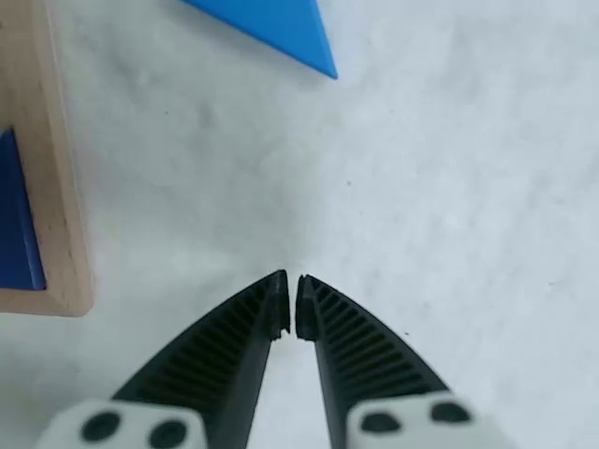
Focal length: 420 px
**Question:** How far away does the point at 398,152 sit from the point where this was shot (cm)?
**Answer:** 11.9 cm

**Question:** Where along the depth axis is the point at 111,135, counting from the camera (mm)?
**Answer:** 118 mm

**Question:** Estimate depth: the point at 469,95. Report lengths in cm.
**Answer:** 11.3 cm

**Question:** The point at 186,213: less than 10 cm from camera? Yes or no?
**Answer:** no

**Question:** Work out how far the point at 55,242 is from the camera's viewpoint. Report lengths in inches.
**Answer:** 4.8 in

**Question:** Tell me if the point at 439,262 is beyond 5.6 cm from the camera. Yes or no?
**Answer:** yes

